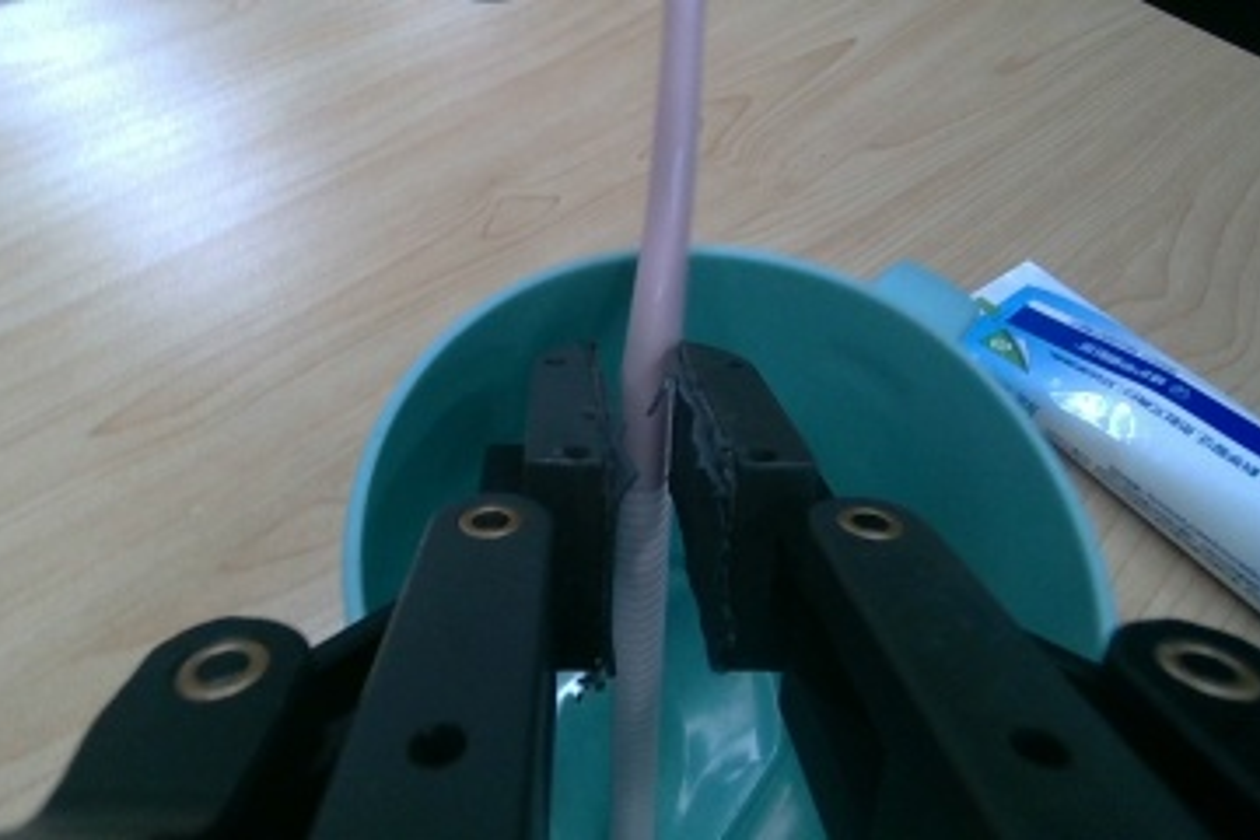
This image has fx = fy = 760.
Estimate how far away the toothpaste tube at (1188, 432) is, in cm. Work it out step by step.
True span ≈ 3.8 cm
Edges: (1132, 503), (1220, 394)
Span in pixels = √((1220 - 1132)² + (503 - 394)²) = 140 px
Distance from the camera = focal length × true span / span in pixels = 760 × 3.8 / 140 = 20.6 cm
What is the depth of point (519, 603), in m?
0.063
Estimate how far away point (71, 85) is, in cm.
27.0
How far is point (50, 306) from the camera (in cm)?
21.7
